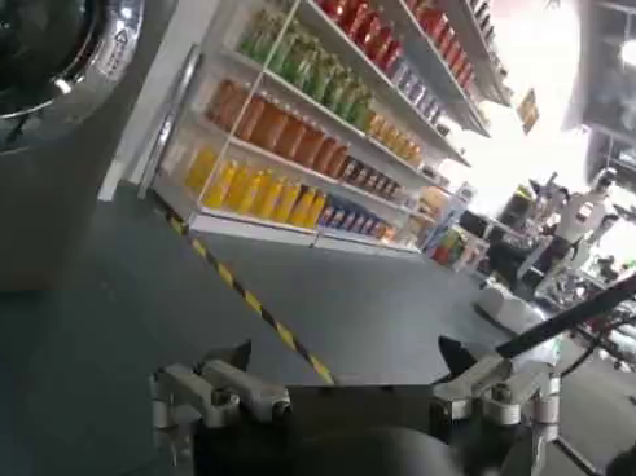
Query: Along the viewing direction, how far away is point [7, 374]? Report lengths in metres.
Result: The camera is 0.79 m from point [7, 374].
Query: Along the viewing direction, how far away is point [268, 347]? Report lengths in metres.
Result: The camera is 1.34 m from point [268, 347].
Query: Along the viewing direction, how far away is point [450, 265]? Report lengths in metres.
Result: The camera is 4.70 m from point [450, 265].
